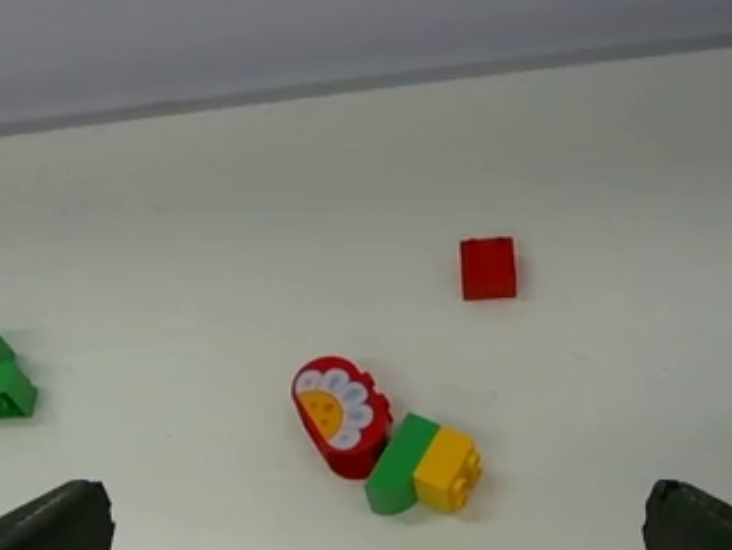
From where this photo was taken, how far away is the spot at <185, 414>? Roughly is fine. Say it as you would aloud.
Five hundred nine millimetres.
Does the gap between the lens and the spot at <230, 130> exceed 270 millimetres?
Yes.
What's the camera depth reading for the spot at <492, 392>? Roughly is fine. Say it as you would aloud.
Four hundred ninety-one millimetres.
